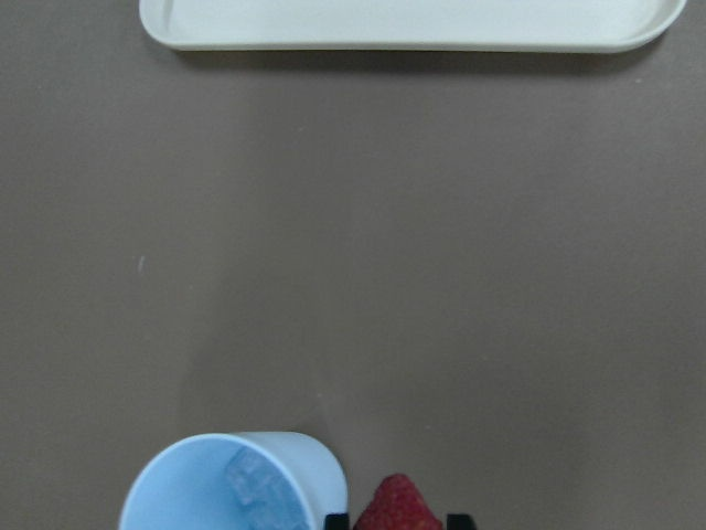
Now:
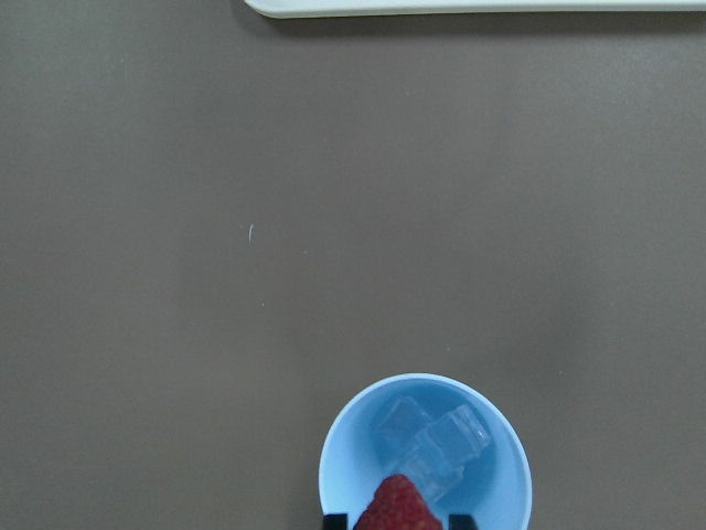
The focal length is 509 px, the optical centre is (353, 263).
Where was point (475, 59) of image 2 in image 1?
[334, 117]
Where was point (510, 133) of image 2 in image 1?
[357, 194]
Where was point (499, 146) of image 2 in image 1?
[345, 207]
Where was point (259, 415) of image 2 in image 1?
[92, 465]
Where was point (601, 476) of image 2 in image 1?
out of view
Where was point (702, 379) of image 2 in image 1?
[519, 470]
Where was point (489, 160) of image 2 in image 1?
[334, 221]
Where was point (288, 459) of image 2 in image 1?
[113, 513]
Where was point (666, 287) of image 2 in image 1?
[493, 368]
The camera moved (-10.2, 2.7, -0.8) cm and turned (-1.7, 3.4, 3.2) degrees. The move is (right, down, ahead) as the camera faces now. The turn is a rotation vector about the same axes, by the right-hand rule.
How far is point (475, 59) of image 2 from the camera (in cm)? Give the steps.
Match in image 1: (334, 117)
Lens distortion: small
Without the rotation = (334, 117) rotated by (1.7, -3.4, -3.2) degrees = (295, 102)
Disparity in x = 295 − 475 = -180 px
Pixels from centre = 295 − 353 = -58 px
Depth = (focal length × move right − pixels from centre × move ahead) / disparity = (509 × (-10.2) − (-58) × (-0.8)) / (-180) = (-5191.8 − 46.4) / (-180) = -5238.2 / (-180) = 29.1 cm
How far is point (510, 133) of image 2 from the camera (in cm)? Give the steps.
Match in image 1: (357, 194)
Lens distortion: small
Without the rotation = (357, 194) rotated by (1.7, -3.4, -3.2) degrees = (322, 179)
Disparity in x = 322 − 510 = -188 px
Pixels from centre = 322 − 353 = -31 px
Depth = (focal length × move right − pixels from centre × move ahead) / disparity = (509 × (-10.2) − (-31) × (-0.8)) / (-188) = (-5191.8 − 24.8) / (-188) = -5216.6 / (-188) = 27.7 cm
